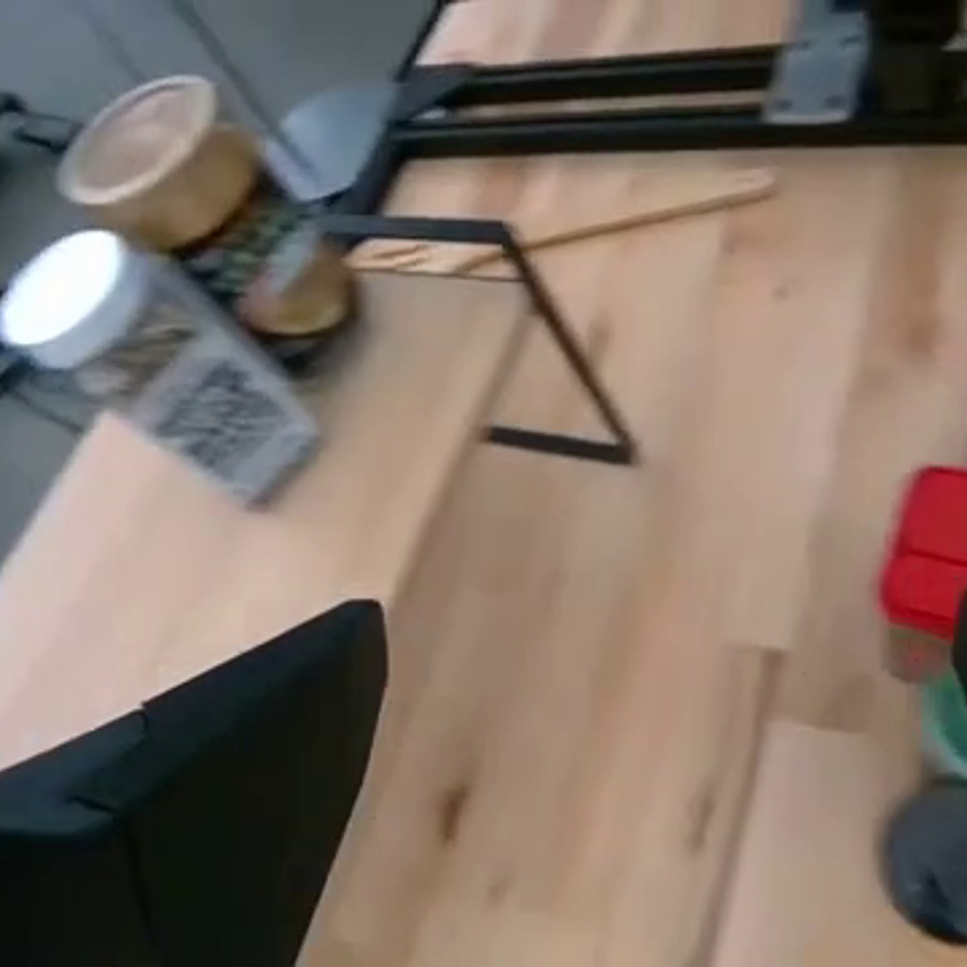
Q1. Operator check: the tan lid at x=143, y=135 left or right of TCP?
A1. left

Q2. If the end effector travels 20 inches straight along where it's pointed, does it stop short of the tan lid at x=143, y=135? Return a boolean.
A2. false

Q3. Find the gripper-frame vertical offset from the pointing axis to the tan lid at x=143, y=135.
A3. up: 2.7 inches

